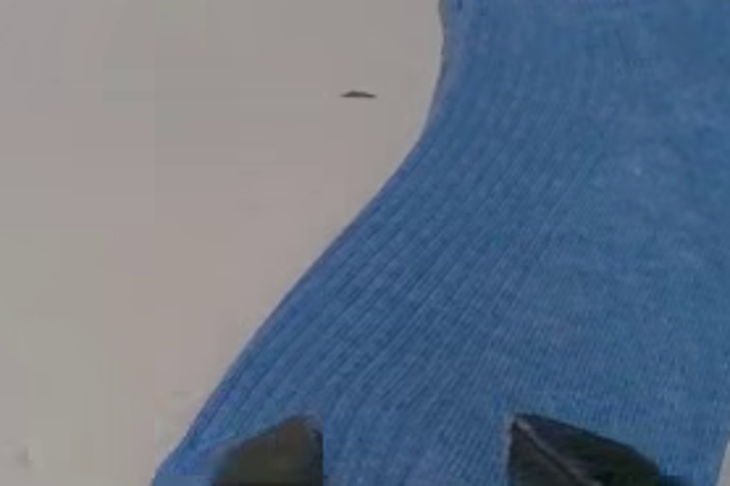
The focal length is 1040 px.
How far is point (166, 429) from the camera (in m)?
0.177
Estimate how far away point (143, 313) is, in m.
0.194
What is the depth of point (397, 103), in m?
0.232
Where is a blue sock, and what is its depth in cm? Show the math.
Position in the image: (581, 243)
Edges: (309, 269), (716, 478)
Size in pixels = sqrt((716 - 309)^2 + (478 - 269)^2) = 458 px
Real size ≈ 7.8 cm
Depth = focal length * real size / size in pixels = 1040 * 7.8 / 458 = 17.7 cm
